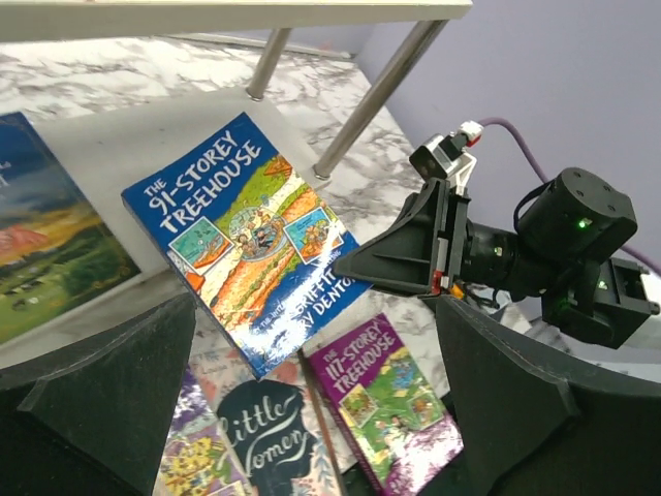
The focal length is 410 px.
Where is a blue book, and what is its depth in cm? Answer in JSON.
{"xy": [246, 233], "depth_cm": 33.3}
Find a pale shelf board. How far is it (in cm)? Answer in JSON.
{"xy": [26, 20], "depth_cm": 13.6}
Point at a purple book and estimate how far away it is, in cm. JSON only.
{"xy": [403, 434], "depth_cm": 48.9}
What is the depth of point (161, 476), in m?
0.335
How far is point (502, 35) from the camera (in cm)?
73.7
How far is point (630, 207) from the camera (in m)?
0.319
